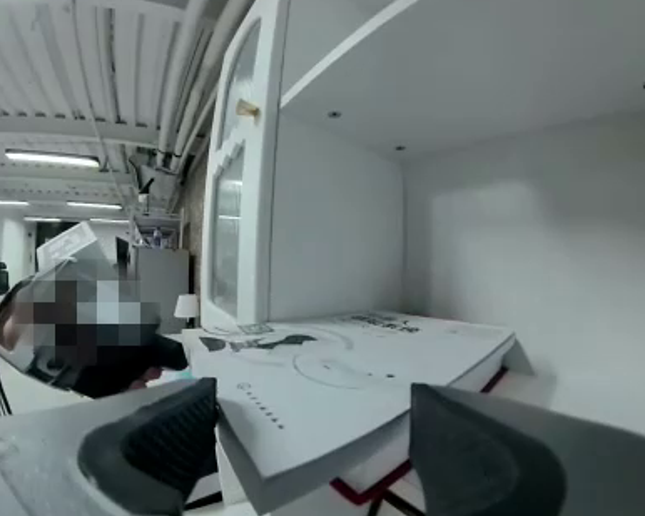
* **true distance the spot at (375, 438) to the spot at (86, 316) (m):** 0.227
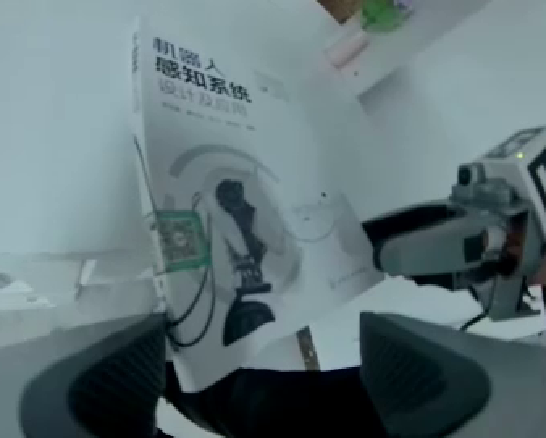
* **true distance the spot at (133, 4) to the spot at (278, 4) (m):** 0.489
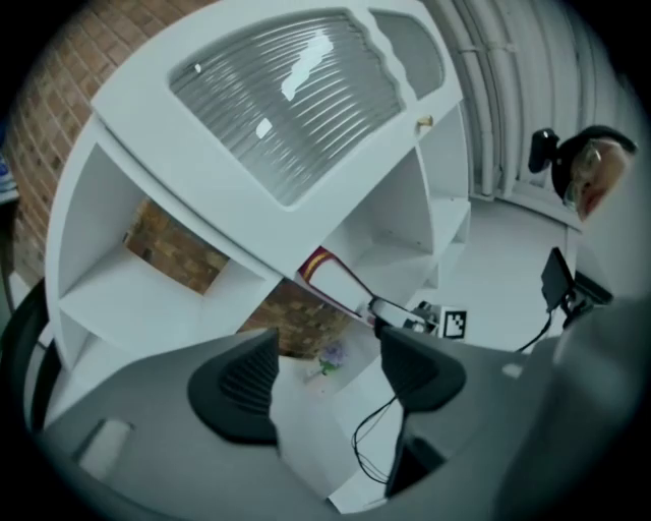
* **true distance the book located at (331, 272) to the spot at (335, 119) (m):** 0.188
